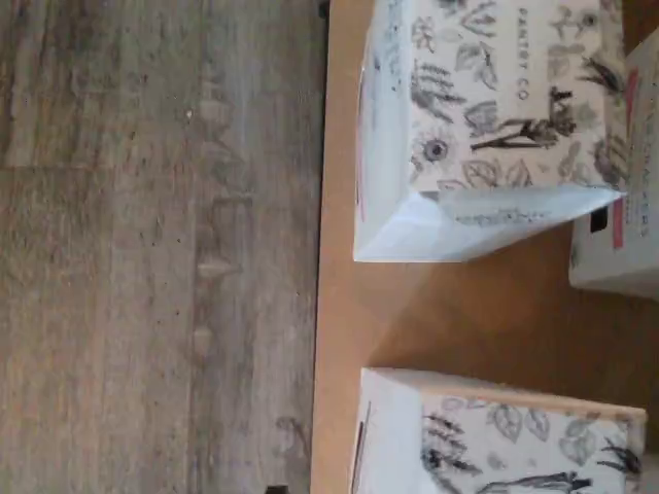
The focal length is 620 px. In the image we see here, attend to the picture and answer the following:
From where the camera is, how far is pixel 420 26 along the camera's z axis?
18.3 centimetres

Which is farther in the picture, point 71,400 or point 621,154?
point 71,400

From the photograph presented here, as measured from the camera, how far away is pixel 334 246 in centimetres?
35.8

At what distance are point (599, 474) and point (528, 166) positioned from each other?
84mm

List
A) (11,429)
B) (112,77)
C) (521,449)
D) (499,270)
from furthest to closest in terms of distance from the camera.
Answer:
(112,77)
(11,429)
(499,270)
(521,449)

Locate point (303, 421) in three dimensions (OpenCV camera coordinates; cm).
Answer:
(-2.3, 10.9, 41.4)

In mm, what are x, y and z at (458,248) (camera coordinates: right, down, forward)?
(54, -4, 278)

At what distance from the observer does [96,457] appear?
1.308 ft

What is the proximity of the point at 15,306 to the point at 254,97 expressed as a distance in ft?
0.690

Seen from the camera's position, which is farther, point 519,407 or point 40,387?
point 40,387

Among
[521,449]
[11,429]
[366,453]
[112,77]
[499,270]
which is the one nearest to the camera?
[521,449]

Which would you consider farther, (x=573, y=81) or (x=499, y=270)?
(x=499, y=270)

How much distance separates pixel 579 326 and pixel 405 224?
0.612 ft

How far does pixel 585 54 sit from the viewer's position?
0.588 feet

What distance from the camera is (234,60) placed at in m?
0.438

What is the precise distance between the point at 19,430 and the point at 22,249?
116 mm

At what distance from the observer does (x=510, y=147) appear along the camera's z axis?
0.175 meters

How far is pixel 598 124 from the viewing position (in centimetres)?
17.6

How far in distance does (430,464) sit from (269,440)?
0.863ft

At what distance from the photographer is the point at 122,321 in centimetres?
41.0

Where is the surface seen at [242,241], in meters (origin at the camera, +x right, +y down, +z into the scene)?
(-0.066, -0.012, 0.424)

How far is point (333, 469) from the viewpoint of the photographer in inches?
13.46

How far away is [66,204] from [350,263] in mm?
200
